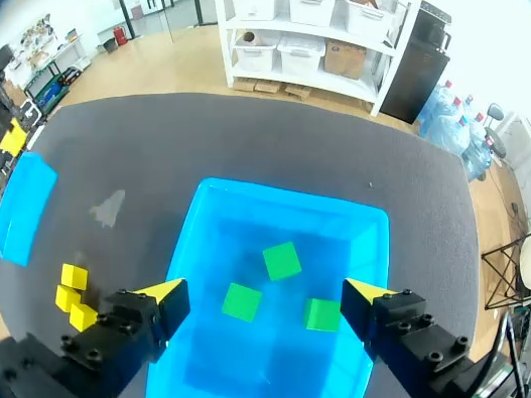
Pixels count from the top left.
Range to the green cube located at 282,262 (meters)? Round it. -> 0.19 m
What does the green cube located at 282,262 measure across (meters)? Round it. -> 0.03 m
